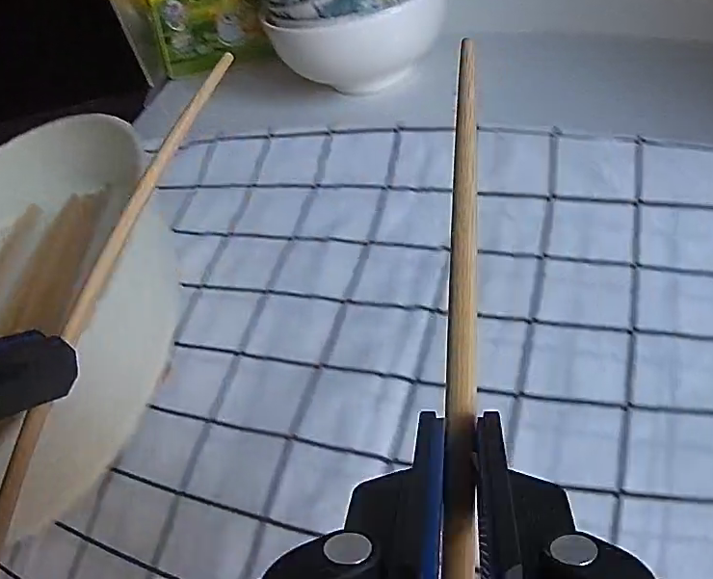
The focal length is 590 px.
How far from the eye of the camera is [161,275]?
28.9cm

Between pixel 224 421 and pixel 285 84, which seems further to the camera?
pixel 285 84

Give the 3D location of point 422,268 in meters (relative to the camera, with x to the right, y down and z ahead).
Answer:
(0.034, -0.011, 0.301)

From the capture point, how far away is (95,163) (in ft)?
1.24

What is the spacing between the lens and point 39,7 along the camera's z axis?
1.539 ft

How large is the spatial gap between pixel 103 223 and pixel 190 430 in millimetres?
164

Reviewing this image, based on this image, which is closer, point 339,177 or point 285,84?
point 339,177

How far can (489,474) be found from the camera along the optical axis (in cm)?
9.6

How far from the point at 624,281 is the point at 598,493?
0.11m

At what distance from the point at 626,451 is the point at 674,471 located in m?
0.02

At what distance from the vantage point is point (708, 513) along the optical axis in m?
0.19

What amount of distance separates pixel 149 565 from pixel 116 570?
0.02m

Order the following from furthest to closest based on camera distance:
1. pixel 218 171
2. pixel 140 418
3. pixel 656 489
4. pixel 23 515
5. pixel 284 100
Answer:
pixel 284 100 → pixel 218 171 → pixel 140 418 → pixel 23 515 → pixel 656 489

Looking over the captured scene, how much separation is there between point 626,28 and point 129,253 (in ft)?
1.29

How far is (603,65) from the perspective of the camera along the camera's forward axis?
0.39 meters

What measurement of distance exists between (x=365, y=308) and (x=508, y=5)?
0.29 metres

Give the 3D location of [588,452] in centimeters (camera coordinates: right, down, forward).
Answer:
(9.2, 6.6, 21.9)

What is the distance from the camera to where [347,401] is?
0.867 ft

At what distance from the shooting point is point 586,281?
270mm

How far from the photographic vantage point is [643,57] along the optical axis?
0.38 metres

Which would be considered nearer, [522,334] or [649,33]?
[522,334]

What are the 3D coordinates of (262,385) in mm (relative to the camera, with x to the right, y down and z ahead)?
(-46, 46, 282)

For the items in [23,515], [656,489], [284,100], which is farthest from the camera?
[284,100]
